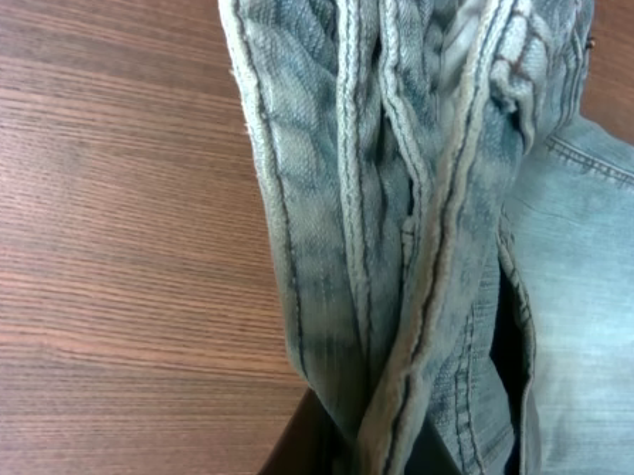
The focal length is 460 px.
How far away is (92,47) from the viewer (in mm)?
218

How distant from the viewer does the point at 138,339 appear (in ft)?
0.756

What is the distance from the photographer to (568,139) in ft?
0.842

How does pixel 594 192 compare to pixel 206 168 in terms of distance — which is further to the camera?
pixel 594 192

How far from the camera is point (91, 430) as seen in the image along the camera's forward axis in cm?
22.8

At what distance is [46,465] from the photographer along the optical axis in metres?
0.225

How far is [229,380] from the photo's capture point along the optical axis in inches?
9.48

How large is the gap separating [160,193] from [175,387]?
3.78 inches

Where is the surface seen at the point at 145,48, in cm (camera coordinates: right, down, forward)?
(-7.9, -8.8, 22.3)

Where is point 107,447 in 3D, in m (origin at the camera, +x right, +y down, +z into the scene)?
(-0.100, 0.101, 0.231)

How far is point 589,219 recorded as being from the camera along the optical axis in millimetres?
272

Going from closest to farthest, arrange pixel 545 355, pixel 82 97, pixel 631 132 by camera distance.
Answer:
pixel 82 97
pixel 545 355
pixel 631 132

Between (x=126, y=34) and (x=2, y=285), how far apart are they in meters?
0.126

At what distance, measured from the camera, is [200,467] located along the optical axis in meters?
0.241

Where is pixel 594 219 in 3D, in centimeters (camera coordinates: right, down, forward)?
(17.5, -1.2, 27.3)

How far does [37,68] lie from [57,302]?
10.4 centimetres

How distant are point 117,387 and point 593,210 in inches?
11.25

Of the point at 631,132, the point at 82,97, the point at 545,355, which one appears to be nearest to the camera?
the point at 82,97

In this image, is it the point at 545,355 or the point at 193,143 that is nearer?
the point at 193,143

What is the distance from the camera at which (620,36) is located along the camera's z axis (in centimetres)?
28.0

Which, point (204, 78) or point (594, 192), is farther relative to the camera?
point (594, 192)

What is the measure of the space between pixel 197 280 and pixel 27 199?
0.265ft

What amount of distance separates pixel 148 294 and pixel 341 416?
0.168 metres
